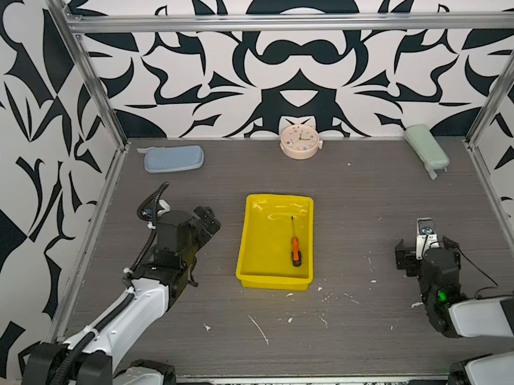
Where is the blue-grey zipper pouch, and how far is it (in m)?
(156, 159), 1.152 m
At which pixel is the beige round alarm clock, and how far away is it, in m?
(299, 142), 1.199 m
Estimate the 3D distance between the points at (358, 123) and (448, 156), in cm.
29.8
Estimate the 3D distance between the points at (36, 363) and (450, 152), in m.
1.168
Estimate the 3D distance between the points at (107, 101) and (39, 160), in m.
0.339
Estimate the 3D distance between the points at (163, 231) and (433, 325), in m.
0.536
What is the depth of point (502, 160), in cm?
113.1
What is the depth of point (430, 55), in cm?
105.2
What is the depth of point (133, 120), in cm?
121.7
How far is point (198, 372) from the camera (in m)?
0.797
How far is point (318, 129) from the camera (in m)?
1.250
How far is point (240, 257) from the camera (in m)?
0.892
